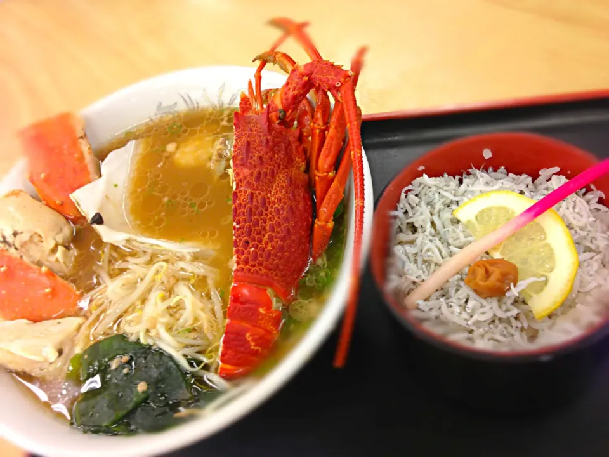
the lemon slice range from camera	237 millimetres
real distance the crab meat at (59, 161) to the wakame seaweed at (130, 388)	144 millimetres
distance camera to the point at (504, 242)	241 millimetres
